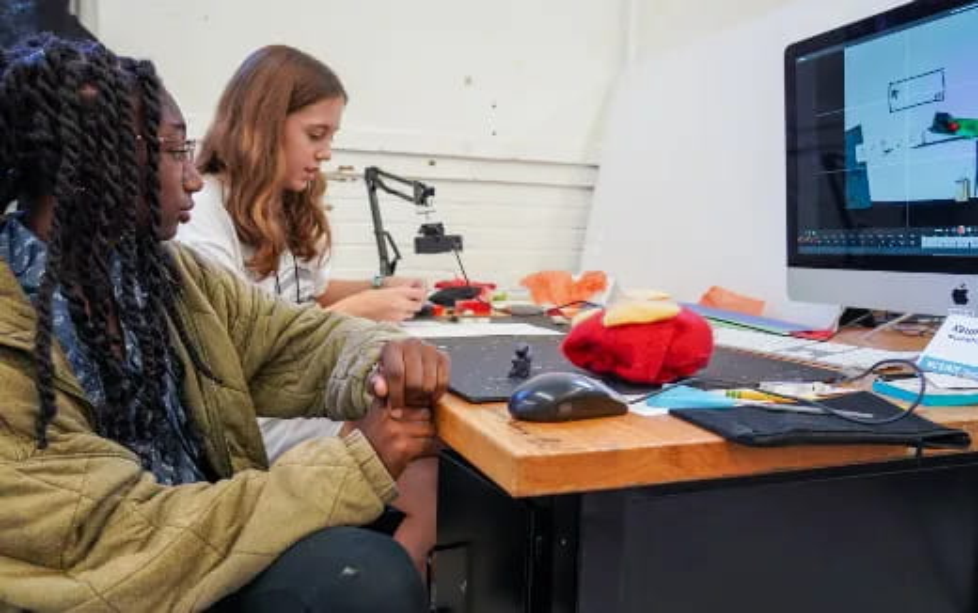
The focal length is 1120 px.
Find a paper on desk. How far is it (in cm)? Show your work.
Pixel: (474, 330)
Endpoints: (401, 326), (561, 333)
Span in the image = √((561 - 401)² + (333 - 326)²) = 160 px
Real span ≈ 22.6 cm
Distance = focal length × real span / span in the image = 1120 × 22.6 / 160 = 158.2 cm
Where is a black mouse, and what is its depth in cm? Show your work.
Pixel: (565, 399)
Endpoints: (510, 397), (627, 403)
Span in the image = √((627 - 510)² + (403 - 397)²) = 117 px
Real span ≈ 10.2 cm
Distance = focal length × real span / span in the image = 1120 × 10.2 / 117 = 97.6 cm
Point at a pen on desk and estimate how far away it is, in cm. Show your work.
Pixel: (807, 410)
Endpoints: (740, 405), (875, 416)
Span in the image = √((875 - 740)² + (416 - 405)²) = 135 px
Real span ≈ 12.1 cm
Distance = focal length × real span / span in the image = 1120 × 12.1 / 135 = 100.4 cm
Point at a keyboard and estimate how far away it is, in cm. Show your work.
Pixel: (804, 348)
Endpoints: (713, 337), (913, 360)
Span in the image = √((913 - 713)² + (360 - 337)²) = 201 px
Real span ≈ 25.4 cm
Distance = focal length × real span / span in the image = 1120 × 25.4 / 201 = 141.5 cm
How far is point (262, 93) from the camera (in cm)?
181.5
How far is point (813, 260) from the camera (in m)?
1.54
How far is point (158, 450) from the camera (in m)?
1.13
